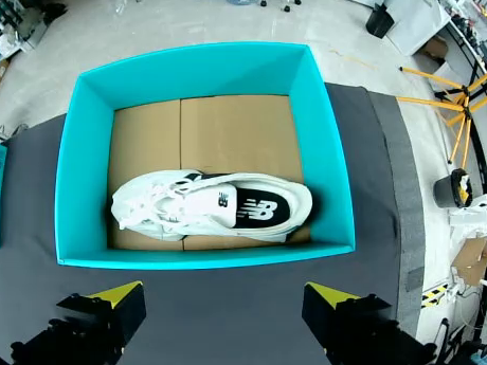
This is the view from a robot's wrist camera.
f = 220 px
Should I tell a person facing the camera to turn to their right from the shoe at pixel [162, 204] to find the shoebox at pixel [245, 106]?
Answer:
no
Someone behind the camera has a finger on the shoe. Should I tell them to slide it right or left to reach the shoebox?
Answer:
right
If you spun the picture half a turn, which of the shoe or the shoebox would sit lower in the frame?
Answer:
the shoebox
